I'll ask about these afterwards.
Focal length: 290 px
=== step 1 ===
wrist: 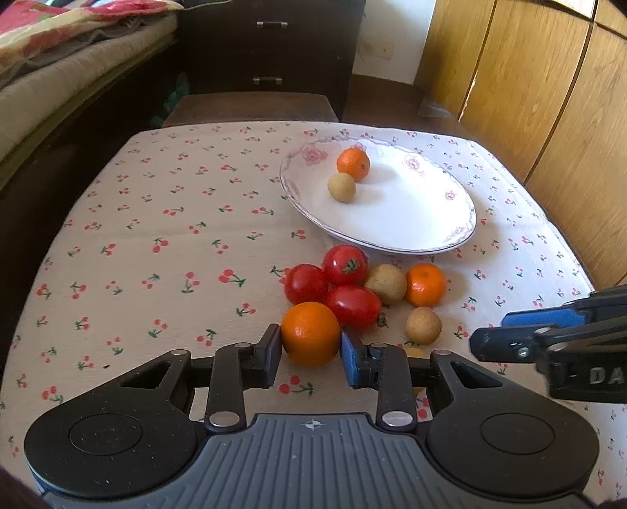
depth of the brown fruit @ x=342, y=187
257 millimetres
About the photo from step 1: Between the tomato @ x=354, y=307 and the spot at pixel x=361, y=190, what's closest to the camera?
the tomato @ x=354, y=307
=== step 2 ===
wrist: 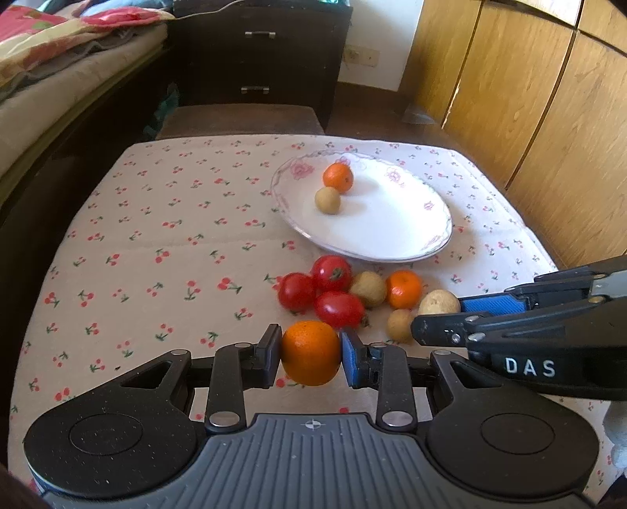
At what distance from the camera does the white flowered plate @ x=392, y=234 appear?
288 millimetres
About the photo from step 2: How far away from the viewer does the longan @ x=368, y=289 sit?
217 millimetres
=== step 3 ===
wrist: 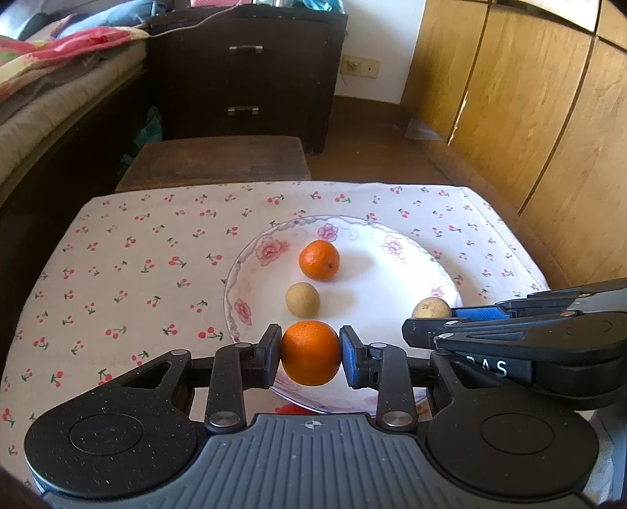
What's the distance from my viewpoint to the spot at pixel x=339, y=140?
1067 millimetres
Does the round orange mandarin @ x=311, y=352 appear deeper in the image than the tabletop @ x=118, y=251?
no
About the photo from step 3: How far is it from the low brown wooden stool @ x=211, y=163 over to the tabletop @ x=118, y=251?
197 millimetres
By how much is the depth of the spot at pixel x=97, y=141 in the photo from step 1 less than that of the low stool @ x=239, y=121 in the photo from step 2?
131 millimetres
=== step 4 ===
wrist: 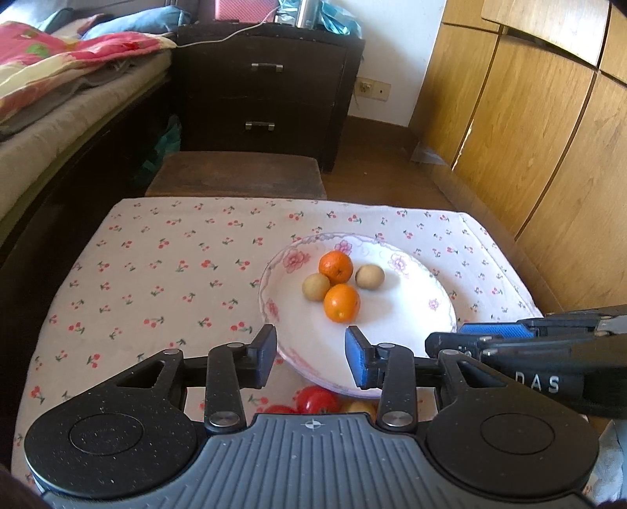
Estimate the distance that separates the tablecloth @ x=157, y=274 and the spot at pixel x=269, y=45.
754 millimetres
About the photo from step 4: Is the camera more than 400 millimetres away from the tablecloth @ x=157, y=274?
no
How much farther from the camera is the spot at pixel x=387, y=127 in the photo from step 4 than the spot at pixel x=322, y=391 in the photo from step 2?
1108 millimetres
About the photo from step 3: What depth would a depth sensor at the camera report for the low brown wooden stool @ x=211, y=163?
388 millimetres
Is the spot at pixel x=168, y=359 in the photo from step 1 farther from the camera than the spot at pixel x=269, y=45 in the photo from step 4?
no
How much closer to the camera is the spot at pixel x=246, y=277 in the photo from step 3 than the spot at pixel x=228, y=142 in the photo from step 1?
120 millimetres
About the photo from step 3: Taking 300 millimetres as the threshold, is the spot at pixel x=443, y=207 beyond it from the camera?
yes
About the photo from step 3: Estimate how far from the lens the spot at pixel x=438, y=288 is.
238 millimetres
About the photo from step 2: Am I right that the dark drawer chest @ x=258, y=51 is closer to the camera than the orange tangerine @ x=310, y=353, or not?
no
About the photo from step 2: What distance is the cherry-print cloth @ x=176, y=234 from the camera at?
249 millimetres
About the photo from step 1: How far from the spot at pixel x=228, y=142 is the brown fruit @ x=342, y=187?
183 millimetres
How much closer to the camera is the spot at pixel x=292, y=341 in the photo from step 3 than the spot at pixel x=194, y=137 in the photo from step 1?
209 millimetres
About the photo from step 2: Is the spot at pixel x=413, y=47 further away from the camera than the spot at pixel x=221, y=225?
yes
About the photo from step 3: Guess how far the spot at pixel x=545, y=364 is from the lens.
64 millimetres
